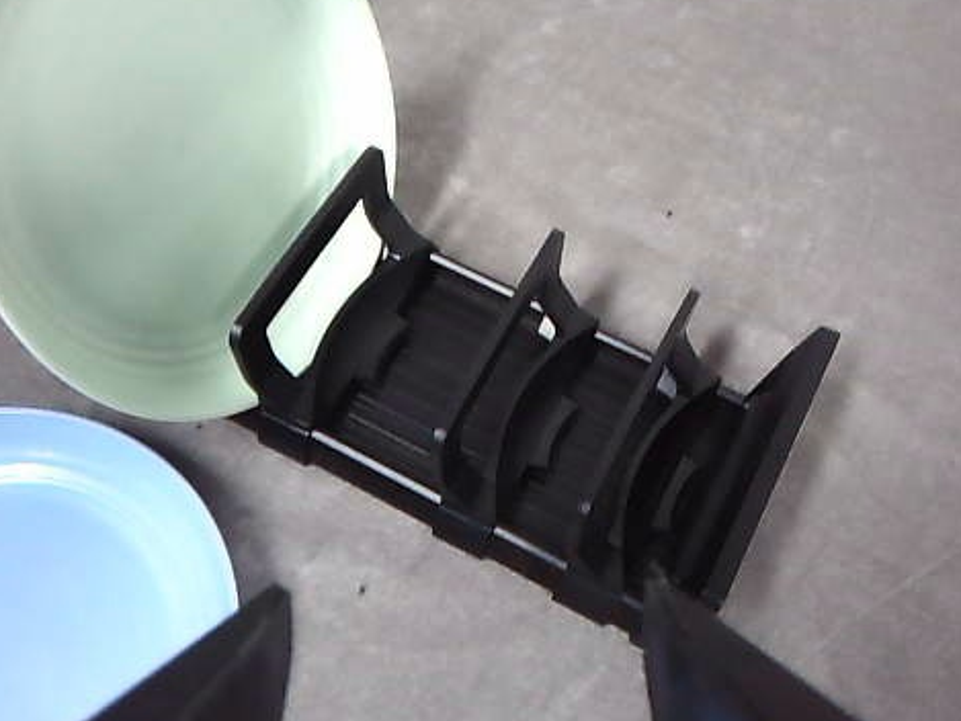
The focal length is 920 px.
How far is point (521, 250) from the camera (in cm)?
44.4
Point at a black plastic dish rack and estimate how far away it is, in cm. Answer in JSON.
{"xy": [490, 451], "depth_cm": 34.5}
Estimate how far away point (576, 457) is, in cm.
35.8
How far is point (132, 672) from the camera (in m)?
0.332
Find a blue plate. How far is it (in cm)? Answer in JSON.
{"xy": [3, 564], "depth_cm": 34.9}
